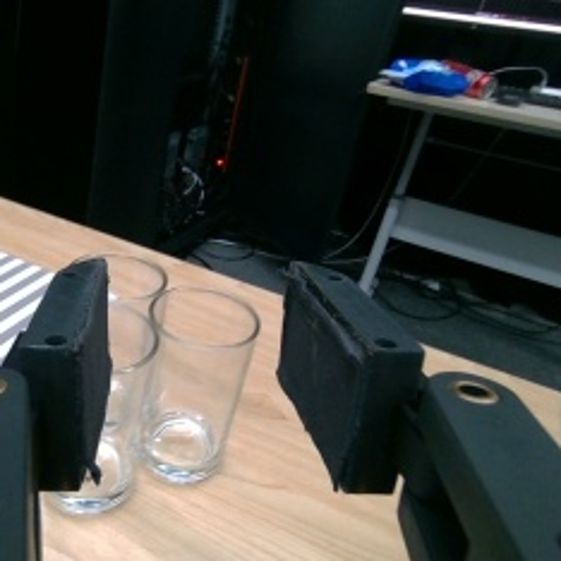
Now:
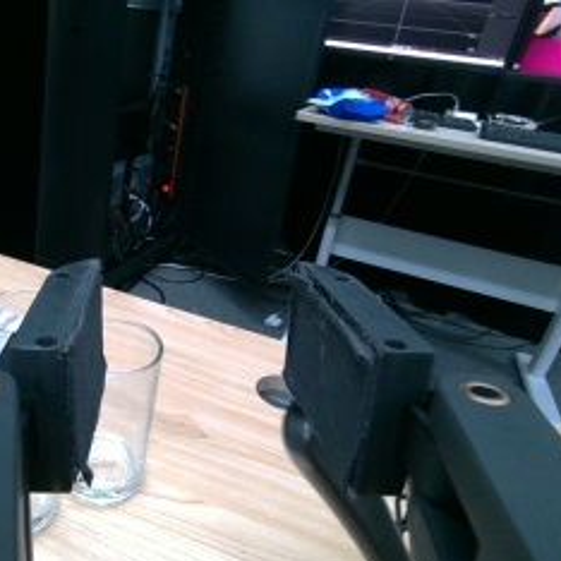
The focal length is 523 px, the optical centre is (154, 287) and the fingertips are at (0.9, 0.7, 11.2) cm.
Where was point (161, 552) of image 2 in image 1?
[245, 538]
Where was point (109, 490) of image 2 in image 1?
[187, 469]
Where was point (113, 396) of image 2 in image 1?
[190, 372]
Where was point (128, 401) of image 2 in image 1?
[206, 378]
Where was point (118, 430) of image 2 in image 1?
[199, 407]
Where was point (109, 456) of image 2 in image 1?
[187, 434]
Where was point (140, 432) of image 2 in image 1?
[223, 411]
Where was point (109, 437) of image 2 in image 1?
[188, 414]
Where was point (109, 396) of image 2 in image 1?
[183, 373]
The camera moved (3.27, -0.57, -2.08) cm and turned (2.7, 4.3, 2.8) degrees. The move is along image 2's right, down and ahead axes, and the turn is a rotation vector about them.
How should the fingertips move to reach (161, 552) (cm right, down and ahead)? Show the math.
In image 1: (245, 538)
Lens distortion: small
With the camera's turn undone = (245, 538) rotated by (-2.7, -4.3, -2.8) degrees = (220, 562)
Parallax in x = 220 − 161 = 59 px
Pixels from centre = 220 − 154 = 66 px
Depth = (focal length × move right − pixels from centre × move ahead) / parallax = (523 × 3.27 − 66 × (-2.08)) / 59 = (1710.21 − (-137.28)) / 59 = 1847.49 / 59 = 31.3 cm
Right of the camera = (x − centre x) × depth / focal length = (161 − 154) × 31.3 / 523 = 0.4 cm
Down from the camera = (y − centre y) × depth / focal length = (552 − 287) × 31.3 / 523 = 15.9 cm
Offset = (right, down, depth) − fingertips = (0.4, 15.9, 31.3) − (0.9, 0.7, 11.2) = (-0.5, 15.2, 20.1) cm
Would closing now pinch that exact spot? no
